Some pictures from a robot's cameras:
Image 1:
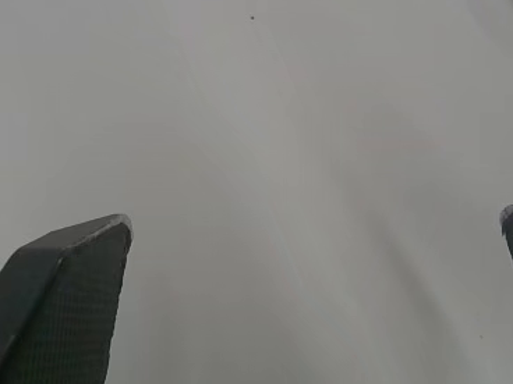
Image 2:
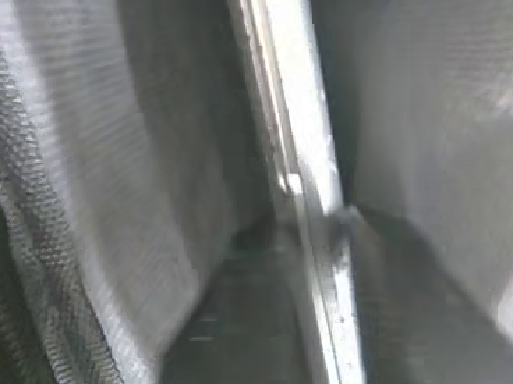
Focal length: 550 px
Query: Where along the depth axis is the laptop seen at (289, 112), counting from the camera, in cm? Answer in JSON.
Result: {"estimate_cm": 8.4}
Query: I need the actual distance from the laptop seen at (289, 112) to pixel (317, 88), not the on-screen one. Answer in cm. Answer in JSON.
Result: {"estimate_cm": 0.6}
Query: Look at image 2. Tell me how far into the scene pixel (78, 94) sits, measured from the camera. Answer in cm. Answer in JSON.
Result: {"estimate_cm": 7.9}
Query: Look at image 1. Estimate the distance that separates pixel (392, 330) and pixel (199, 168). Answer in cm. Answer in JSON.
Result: {"estimate_cm": 8.5}
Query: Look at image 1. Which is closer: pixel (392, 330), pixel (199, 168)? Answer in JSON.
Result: {"estimate": "pixel (392, 330)"}
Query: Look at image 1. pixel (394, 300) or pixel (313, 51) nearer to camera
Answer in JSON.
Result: {"estimate": "pixel (394, 300)"}
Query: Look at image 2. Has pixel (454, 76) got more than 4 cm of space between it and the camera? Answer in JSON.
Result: {"estimate": true}
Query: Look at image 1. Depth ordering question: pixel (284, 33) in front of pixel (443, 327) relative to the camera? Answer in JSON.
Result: {"estimate": false}
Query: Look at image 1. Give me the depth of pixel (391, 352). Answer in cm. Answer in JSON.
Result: {"estimate_cm": 16.0}
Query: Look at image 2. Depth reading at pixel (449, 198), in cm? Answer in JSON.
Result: {"estimate_cm": 8.6}
